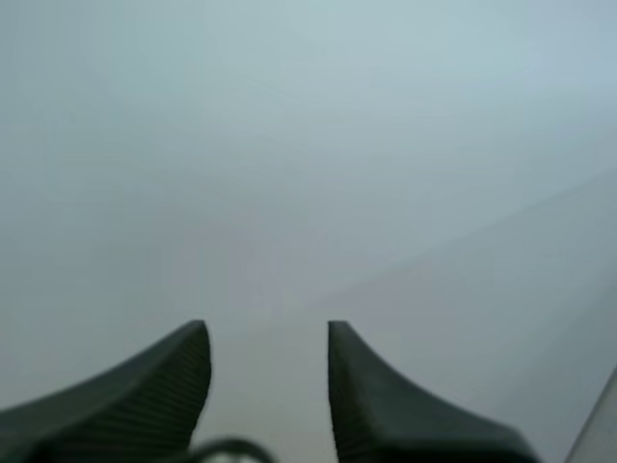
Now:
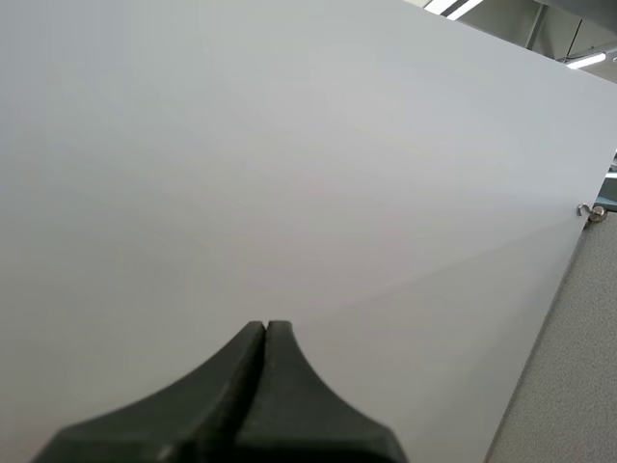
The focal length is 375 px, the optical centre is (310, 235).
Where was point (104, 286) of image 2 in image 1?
[154, 250]
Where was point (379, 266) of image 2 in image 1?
[460, 204]
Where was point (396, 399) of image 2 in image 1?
[483, 354]
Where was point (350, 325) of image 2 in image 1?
[427, 275]
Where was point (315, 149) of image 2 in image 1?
[374, 64]
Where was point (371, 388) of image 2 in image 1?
[454, 342]
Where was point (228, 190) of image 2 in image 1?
[274, 128]
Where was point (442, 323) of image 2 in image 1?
[540, 267]
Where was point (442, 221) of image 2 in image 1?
[542, 141]
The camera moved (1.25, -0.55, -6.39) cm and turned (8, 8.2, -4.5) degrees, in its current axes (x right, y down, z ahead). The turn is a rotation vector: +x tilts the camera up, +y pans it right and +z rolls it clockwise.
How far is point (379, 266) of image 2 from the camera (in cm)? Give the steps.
Match in image 1: (460, 204)
Lens distortion: small
Corrected for the turn = (460, 204) rotated by (-8, -8.2, 4.5) degrees = (401, 266)
Parallax in x = 401 - 379 = 22 px
Pixels from centre = 401 - 310 = 91 px
Depth = (focal length · move right - pixels from centre · move ahead) / parallax = (375 · 1.25 - 91 · (-6.39)) / 22 = (468.75 - (-581.49)) / 22 = 1050.24 / 22 = 47.7 cm
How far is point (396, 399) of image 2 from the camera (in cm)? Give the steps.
Match in image 1: (483, 354)
Lens distortion: small
Corrected for the turn = (483, 354) rotated by (-8, -8.2, 4.5) degrees = (418, 418)
Parallax in x = 418 - 396 = 22 px
Pixels from centre = 418 - 310 = 108 px
Depth = (focal length · move right - pixels from centre · move ahead) / parallax = (375 · 1.25 - 108 · (-6.39)) / 22 = (468.75 - (-690.12)) / 22 = 1158.87 / 22 = 52.7 cm
